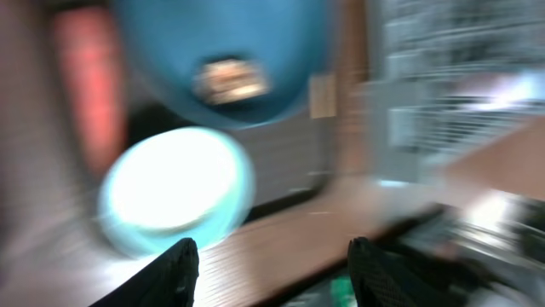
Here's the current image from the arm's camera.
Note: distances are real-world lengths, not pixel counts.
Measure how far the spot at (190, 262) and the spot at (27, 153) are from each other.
~22.5 cm
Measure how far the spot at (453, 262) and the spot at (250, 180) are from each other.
~32.4 cm
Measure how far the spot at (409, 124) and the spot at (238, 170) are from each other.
~25.2 cm
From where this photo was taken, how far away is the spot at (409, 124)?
Estimated at 38.0 cm.
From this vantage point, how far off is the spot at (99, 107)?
22.5 cm from the camera.
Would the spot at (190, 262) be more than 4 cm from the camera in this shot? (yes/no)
yes
